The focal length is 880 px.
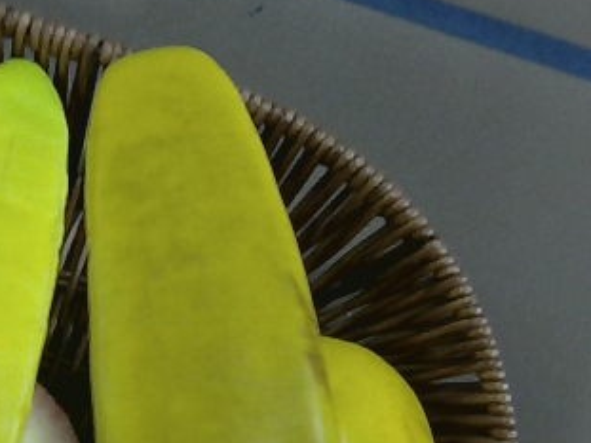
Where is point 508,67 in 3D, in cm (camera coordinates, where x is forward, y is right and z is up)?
(30.5, 6.9, 5.1)

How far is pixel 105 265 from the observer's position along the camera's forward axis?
0.146m

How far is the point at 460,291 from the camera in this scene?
251mm

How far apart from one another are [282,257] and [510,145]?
178mm

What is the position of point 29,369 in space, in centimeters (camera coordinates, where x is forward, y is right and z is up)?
(17.8, -5.5, -3.1)

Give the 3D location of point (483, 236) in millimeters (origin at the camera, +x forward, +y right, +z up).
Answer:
(299, 61, -5)

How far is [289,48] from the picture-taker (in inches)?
11.63

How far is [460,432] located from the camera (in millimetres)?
257

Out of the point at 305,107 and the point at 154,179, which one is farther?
the point at 305,107

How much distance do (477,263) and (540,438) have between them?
0.197ft

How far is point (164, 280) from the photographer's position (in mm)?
138

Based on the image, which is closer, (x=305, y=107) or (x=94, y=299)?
(x=94, y=299)

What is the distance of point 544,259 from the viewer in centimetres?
30.1

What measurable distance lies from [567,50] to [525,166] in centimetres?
4.1

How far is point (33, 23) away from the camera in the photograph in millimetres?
239

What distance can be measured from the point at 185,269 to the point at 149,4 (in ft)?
0.570

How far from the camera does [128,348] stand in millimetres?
136

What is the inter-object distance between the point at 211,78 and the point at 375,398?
98 mm

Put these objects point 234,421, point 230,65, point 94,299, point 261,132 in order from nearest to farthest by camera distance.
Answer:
point 234,421, point 94,299, point 261,132, point 230,65

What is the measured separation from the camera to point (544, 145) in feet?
0.999

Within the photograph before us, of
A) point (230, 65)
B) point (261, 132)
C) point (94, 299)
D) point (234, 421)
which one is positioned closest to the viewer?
point (234, 421)

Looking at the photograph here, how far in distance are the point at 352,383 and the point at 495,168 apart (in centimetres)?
11.0

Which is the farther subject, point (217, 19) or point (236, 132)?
point (217, 19)
